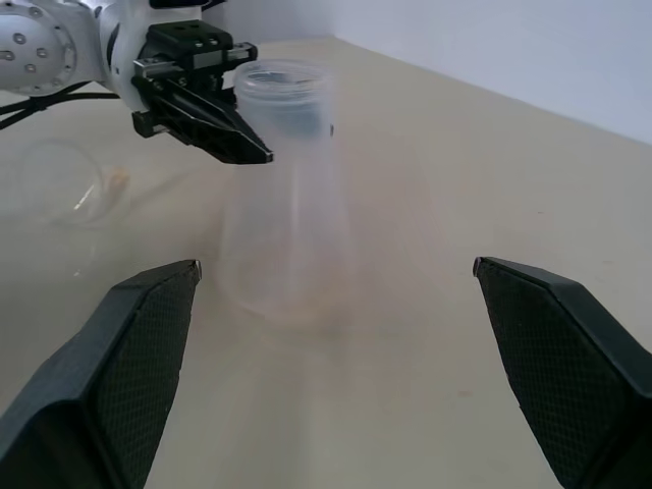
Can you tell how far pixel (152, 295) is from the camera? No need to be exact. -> 7 centimeters
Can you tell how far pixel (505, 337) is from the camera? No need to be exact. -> 9 centimeters
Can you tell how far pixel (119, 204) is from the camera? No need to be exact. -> 32 centimeters
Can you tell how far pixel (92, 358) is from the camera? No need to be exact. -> 6 centimeters
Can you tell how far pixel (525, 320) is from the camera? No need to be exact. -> 8 centimeters
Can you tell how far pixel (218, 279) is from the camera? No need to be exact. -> 26 centimeters
